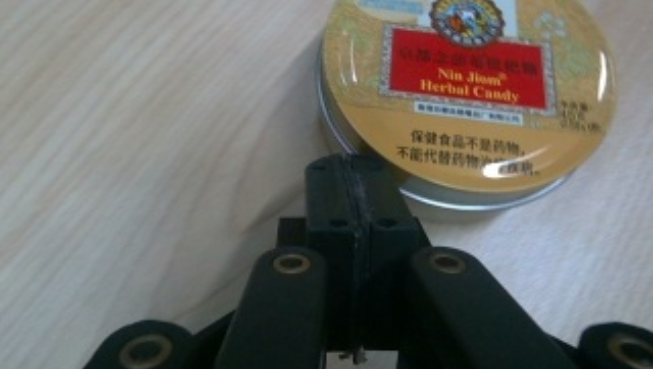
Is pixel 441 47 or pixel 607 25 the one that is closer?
pixel 441 47

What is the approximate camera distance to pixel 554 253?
116mm

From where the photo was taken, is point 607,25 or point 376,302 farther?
point 607,25

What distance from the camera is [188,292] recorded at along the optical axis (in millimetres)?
106

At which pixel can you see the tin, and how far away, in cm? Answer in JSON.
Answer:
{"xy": [466, 66], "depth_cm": 10.6}

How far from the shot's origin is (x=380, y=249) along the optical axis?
7.7 centimetres

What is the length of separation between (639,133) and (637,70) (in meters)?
0.02

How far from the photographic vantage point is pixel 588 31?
11.2 centimetres

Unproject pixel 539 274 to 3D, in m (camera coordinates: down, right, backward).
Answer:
(0.023, 0.053, -0.114)

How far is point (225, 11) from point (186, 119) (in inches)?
1.55

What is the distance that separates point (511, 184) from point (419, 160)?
2.0 centimetres

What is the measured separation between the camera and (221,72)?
0.13 meters

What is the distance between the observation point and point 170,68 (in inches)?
5.03

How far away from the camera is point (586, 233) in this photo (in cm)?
11.9

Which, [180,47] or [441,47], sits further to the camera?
[180,47]

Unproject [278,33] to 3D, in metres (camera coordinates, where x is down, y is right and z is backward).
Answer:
(-0.046, -0.015, -0.134)

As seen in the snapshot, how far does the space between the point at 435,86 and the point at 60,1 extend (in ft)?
0.39

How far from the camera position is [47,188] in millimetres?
113
